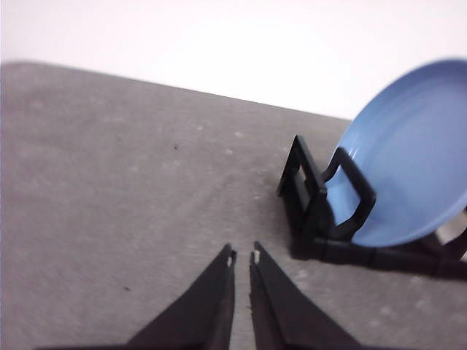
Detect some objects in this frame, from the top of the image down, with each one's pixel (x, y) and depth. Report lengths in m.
- blue plate: [409, 142], 0.356 m
- black dish rack: [302, 189], 0.360 m

